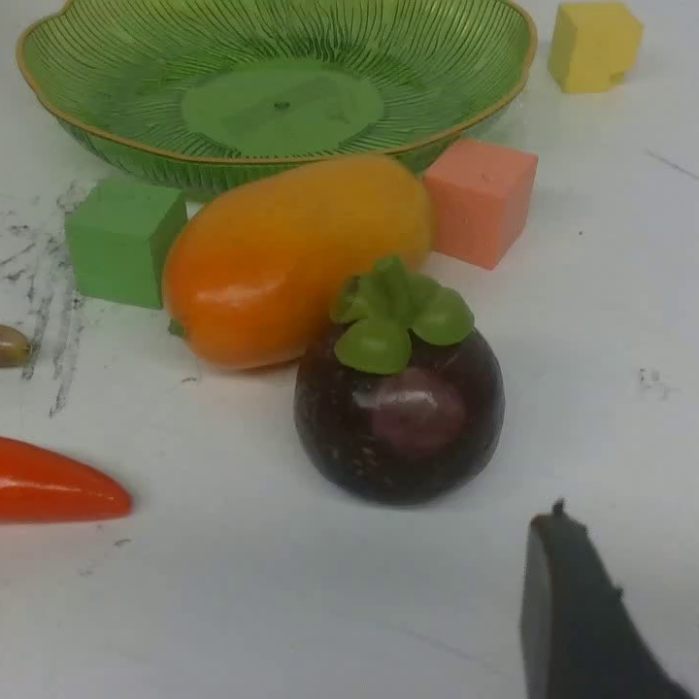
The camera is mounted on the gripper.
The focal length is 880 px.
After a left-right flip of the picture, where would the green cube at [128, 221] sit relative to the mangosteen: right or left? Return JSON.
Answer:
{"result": "right"}
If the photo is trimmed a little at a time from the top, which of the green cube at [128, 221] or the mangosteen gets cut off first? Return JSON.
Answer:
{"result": "the green cube"}
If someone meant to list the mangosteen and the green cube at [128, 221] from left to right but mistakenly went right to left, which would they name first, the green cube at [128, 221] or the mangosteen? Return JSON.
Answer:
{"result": "the mangosteen"}
